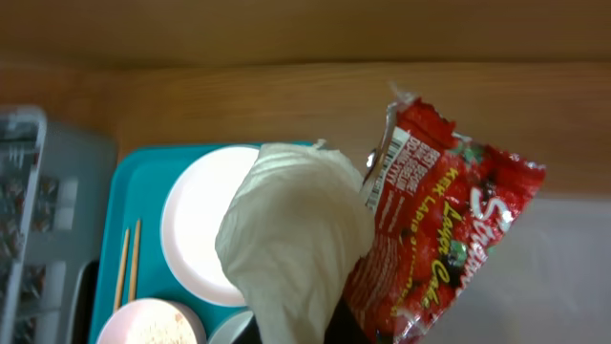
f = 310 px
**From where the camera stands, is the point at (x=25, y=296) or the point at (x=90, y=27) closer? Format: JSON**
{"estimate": "point at (x=25, y=296)"}

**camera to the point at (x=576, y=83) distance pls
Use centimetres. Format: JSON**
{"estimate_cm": 36.2}

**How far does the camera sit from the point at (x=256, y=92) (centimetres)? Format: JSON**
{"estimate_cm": 43.0}

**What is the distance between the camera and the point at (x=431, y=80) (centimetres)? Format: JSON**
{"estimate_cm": 39.1}

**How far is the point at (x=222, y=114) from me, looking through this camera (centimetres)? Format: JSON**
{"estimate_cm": 43.2}

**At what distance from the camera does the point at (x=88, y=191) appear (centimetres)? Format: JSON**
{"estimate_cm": 39.2}

